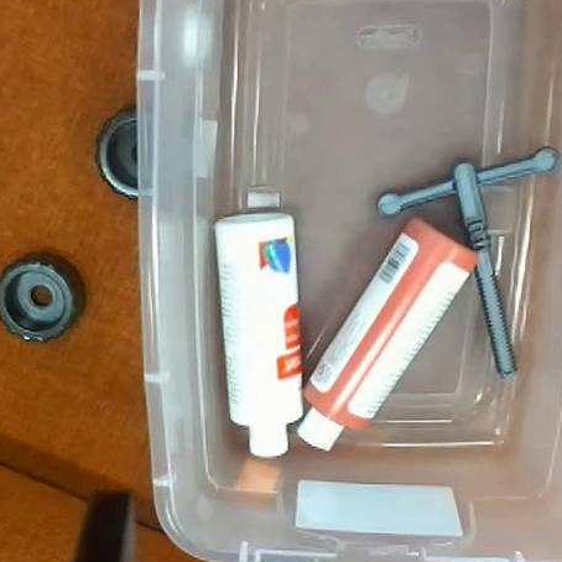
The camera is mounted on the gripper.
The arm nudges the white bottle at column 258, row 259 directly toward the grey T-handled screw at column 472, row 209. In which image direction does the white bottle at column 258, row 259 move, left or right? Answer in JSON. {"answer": "right"}
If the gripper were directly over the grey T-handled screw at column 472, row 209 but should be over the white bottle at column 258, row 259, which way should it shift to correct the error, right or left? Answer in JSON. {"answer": "left"}
